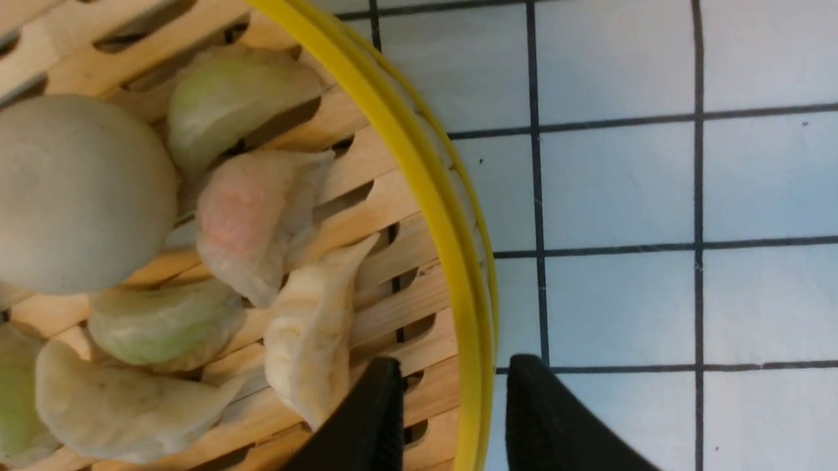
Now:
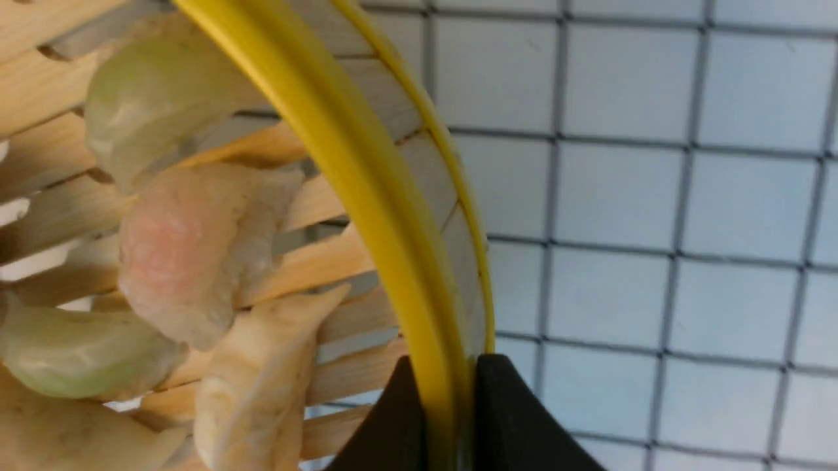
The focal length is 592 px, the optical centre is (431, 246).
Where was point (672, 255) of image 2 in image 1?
[698, 370]
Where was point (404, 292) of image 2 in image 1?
moved
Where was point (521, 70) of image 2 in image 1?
[484, 181]
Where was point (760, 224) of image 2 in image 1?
[799, 322]
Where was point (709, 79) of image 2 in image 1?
[708, 163]
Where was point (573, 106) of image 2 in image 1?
[552, 213]
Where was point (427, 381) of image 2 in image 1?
moved
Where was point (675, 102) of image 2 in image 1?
[672, 194]
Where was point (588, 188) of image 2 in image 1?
[585, 304]
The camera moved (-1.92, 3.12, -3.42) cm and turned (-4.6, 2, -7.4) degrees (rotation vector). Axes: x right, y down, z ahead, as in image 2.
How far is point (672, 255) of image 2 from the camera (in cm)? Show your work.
In image 1: (698, 370)
Lens distortion: small
With the camera's turn undone = (698, 370) rotated by (4.6, -2, 7.4) degrees = (655, 351)
Disparity in y = 351 - 255 = 96 px
Pixels from centre = 351 - 246 = 105 px
Depth = (focal length × move down - pixels from centre × move ahead) / disparity = (592 × 3.12 - 105 × (-3.42)) / 96 = (1847.04 - (-359.1)) / 96 = 2206.14 / 96 = 23.0 cm
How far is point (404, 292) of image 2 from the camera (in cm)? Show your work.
In image 1: it moved, so can't triangulate
Depth by eye ≈ 8.3 cm
